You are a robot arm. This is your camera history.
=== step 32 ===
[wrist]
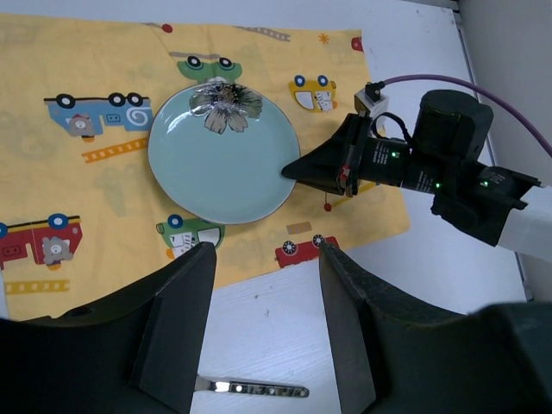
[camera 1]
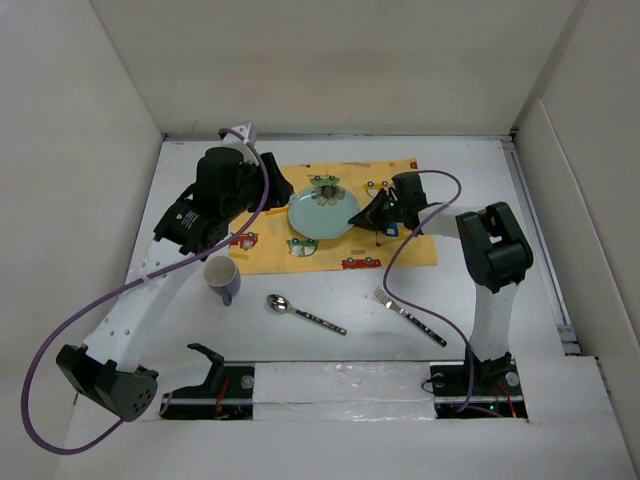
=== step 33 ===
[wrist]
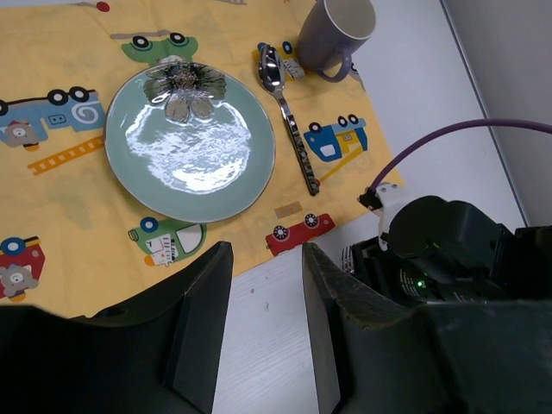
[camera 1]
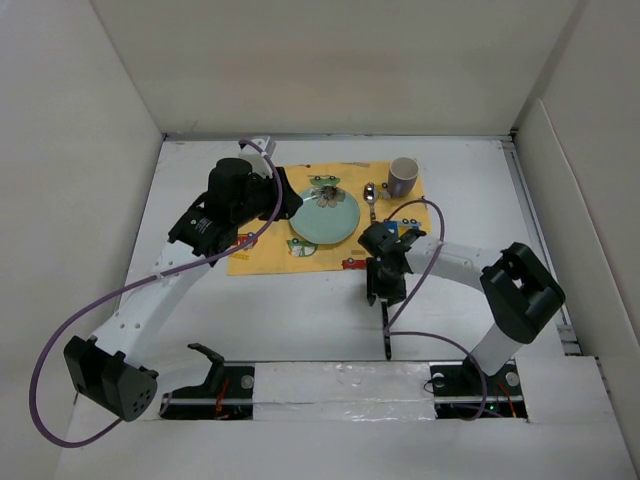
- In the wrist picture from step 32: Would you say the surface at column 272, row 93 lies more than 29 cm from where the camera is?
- yes
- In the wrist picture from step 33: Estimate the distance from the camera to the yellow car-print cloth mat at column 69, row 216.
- 34.7 cm
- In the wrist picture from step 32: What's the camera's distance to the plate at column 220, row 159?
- 45.4 cm
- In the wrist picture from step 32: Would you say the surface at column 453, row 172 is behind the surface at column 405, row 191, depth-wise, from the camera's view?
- no
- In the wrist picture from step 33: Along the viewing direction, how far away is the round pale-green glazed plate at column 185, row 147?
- 40.2 cm
